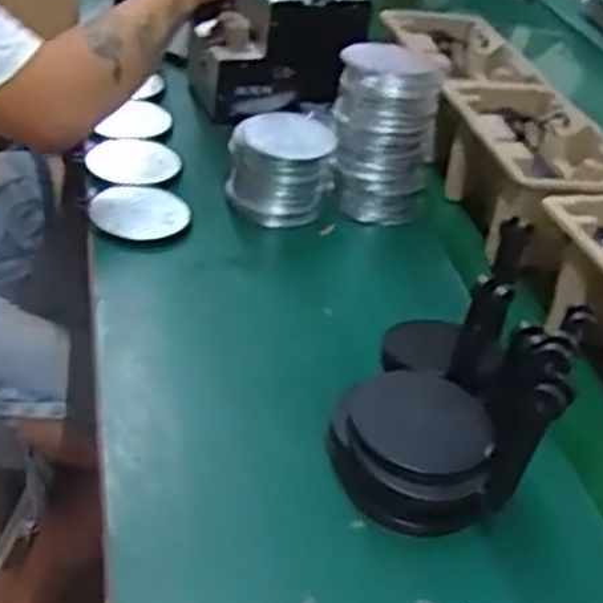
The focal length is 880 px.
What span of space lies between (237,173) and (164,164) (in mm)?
119

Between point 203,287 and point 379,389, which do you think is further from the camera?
point 203,287

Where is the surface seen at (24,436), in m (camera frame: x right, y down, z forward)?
(-0.295, 0.144, 0.923)

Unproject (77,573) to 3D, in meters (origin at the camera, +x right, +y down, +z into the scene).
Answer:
(-0.288, 0.350, 1.110)

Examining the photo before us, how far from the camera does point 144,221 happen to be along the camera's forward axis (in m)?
0.863

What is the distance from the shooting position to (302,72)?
1061 millimetres

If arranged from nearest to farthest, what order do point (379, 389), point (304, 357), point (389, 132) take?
1. point (379, 389)
2. point (304, 357)
3. point (389, 132)

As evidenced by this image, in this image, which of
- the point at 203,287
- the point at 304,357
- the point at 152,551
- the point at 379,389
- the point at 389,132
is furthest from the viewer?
the point at 389,132

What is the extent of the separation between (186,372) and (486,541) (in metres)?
0.258

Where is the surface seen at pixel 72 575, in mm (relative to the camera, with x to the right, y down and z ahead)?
(-295, 353, 1109)

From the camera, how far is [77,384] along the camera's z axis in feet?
3.009

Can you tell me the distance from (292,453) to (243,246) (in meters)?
0.292

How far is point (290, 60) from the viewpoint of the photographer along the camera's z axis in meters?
1.062

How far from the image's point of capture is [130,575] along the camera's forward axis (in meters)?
0.530

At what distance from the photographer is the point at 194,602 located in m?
0.522

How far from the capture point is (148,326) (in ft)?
2.408

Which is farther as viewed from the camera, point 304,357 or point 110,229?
point 110,229

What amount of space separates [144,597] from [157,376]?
200mm

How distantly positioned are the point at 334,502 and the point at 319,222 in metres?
0.376

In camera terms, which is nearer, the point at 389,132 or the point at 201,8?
the point at 389,132

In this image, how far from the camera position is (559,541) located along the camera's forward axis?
61.1 cm

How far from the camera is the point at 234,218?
35.50 inches

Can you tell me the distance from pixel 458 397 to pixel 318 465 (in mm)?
112
